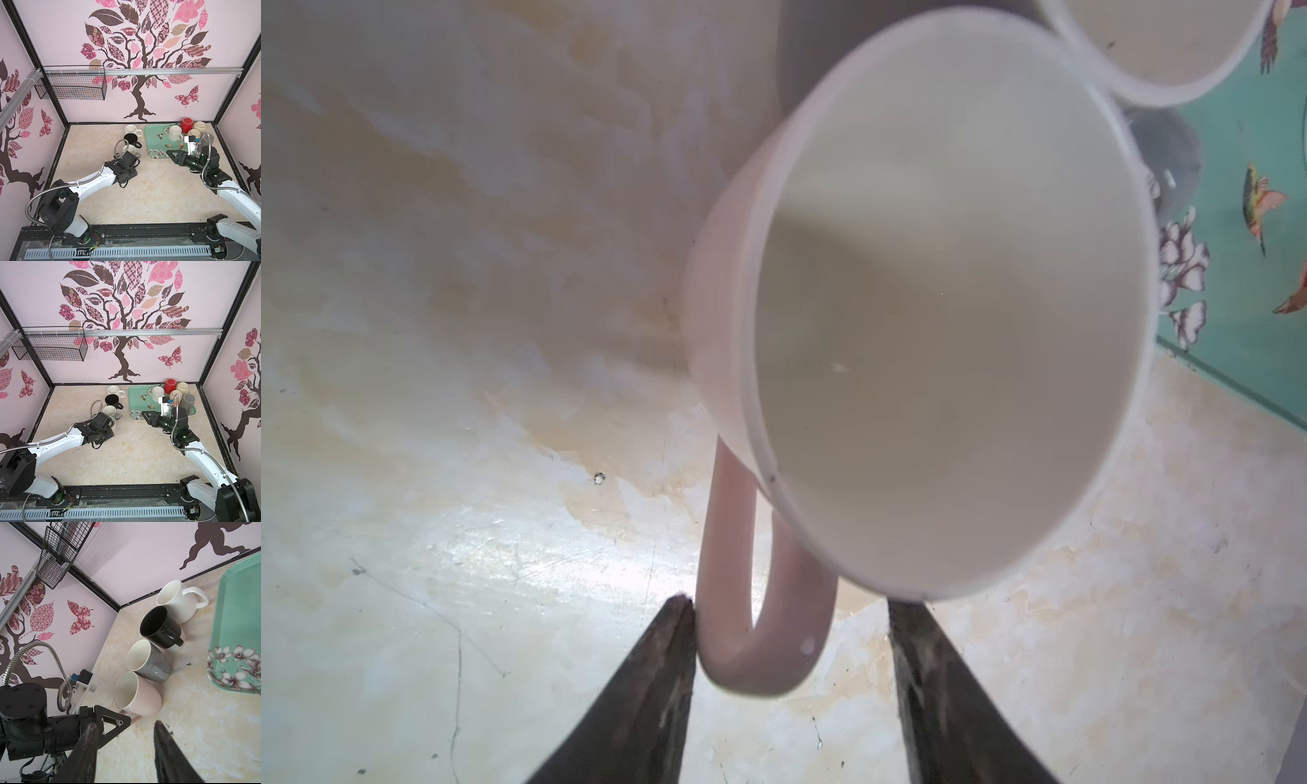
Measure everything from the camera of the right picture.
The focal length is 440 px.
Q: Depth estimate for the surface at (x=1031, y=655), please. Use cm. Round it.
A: 25
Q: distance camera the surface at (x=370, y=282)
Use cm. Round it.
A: 12
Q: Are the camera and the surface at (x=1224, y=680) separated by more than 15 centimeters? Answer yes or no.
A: Yes.
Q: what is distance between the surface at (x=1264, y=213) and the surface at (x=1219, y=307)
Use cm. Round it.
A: 6
